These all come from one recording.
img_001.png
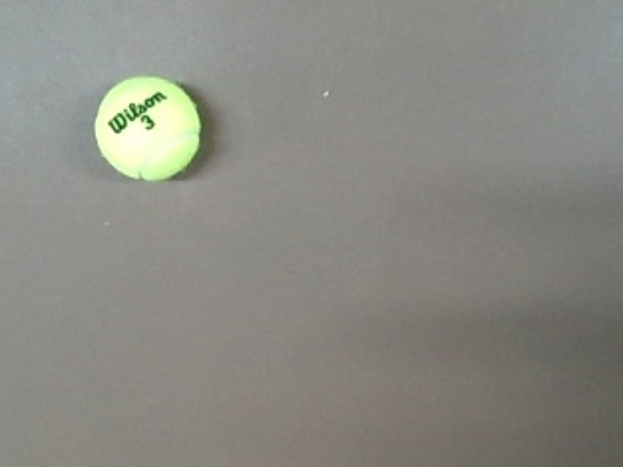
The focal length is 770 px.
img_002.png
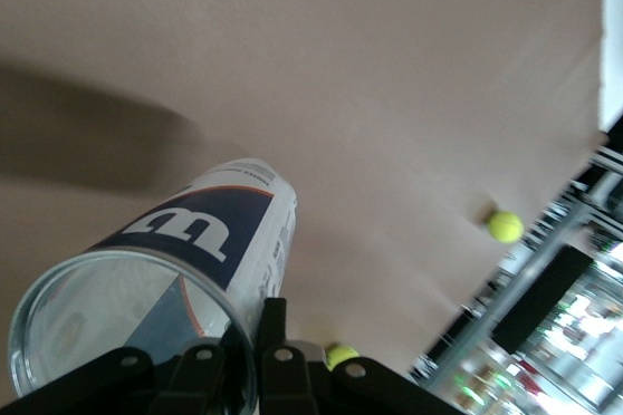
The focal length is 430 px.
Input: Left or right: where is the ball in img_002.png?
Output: right
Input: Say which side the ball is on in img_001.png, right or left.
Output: left
